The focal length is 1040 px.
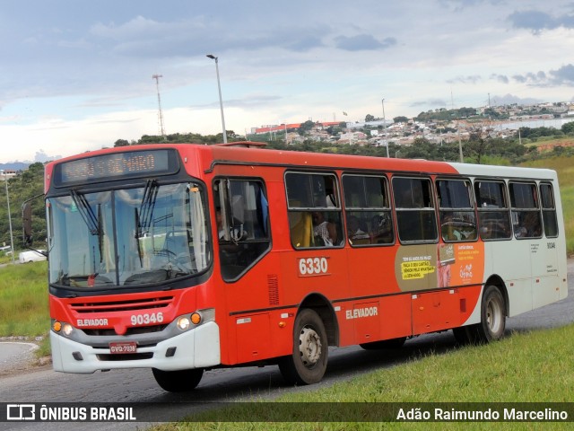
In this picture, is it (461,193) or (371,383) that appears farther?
(461,193)

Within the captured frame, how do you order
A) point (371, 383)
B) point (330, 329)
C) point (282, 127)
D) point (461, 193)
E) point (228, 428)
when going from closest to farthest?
point (228, 428)
point (371, 383)
point (330, 329)
point (461, 193)
point (282, 127)

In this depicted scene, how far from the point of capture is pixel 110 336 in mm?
11656

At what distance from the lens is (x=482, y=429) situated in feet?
26.6

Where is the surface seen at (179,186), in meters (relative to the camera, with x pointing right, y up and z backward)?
(-1.21, 0.33, -11.78)

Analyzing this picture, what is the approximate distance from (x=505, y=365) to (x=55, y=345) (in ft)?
17.1

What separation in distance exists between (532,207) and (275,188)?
313 inches

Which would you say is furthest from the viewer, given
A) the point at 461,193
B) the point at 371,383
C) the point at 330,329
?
the point at 461,193

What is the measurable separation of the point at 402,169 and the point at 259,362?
4.59m

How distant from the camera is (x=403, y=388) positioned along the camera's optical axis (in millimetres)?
10648

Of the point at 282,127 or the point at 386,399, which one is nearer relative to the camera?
the point at 386,399

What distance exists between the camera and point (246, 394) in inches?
501

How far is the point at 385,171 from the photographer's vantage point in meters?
15.5

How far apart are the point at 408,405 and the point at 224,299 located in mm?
2968

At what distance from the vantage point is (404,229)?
15750mm

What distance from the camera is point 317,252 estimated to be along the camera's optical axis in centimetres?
1360

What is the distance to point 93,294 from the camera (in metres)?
11.8

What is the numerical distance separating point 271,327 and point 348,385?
1398 mm

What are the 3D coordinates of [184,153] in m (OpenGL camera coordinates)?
(-1.17, 0.71, -11.88)

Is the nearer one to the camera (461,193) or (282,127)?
(461,193)

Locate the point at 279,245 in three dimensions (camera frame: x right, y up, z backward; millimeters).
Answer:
(-94, -371, -12898)

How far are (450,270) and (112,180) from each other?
6.76 metres

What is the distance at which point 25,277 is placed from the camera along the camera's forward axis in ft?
198
